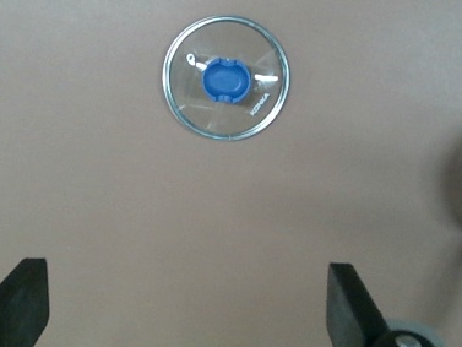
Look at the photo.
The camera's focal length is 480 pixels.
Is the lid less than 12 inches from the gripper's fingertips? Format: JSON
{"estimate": false}
